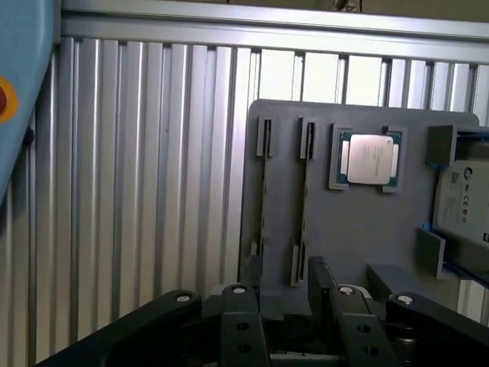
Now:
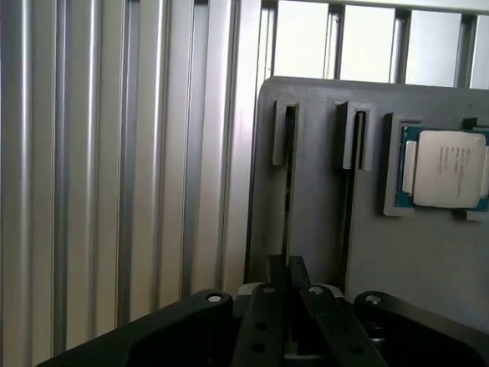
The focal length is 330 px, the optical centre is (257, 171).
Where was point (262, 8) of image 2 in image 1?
[251, 54]
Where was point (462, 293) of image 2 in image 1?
[384, 241]
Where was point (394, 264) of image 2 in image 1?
[338, 222]
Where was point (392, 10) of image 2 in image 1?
[336, 55]
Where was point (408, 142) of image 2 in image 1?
[343, 142]
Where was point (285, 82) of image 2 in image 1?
[265, 103]
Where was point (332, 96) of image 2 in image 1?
[296, 112]
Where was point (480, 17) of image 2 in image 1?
[394, 60]
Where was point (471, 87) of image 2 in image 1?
[389, 105]
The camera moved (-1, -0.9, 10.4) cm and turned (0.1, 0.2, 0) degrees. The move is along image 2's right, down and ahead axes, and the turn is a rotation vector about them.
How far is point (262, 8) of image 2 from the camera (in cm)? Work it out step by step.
Match in image 1: (251, 54)
Lens distortion: small
Corrected for the turn = (251, 54) rotated by (-0.1, -0.2, 0) degrees = (250, 55)
Shift in y = 55 - 8 = 47 px
Pixels from centre = 55 - 171 = -116 px
Depth = (focal length · move down - pixels from centre · move ahead) / shift = (330 · (-0.9) - (-116) · 10.4) / 47 = (-297 - (-1206.4)) / 47 = 909.4 / 47 = 19.3 cm
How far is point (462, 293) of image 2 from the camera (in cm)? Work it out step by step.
Match in image 1: (384, 241)
Lens distortion: small
Corrected for the turn = (384, 241) rotated by (-0.1, -0.2, 0) degrees = (383, 242)
Shift in x = 383 - 462 = -79 px
Pixels from centre = 383 - 257 = 126 px
Depth = (focal length · move right - pixels from centre · move ahead) / shift = (330 · (-1) - 126 · 10.4) / (-79) = (-330 - 1310.4) / (-79) = -1640.4 / (-79) = 20.8 cm
